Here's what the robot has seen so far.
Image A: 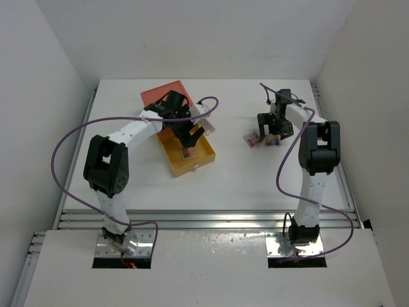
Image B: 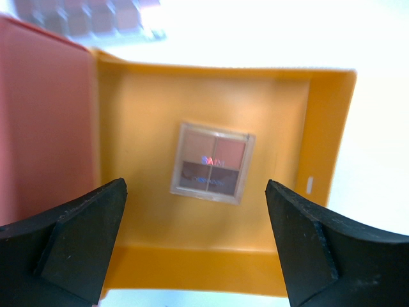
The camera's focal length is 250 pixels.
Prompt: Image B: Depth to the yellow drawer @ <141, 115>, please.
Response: 232 millimeters

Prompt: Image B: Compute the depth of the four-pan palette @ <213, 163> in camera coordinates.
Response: 241 millimeters

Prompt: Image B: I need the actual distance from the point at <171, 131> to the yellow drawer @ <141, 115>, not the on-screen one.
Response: 31 millimeters

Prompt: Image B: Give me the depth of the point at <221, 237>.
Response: 261 millimeters

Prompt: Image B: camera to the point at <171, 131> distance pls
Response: 235 millimeters

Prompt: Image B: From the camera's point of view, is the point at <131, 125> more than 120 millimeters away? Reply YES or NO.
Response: YES

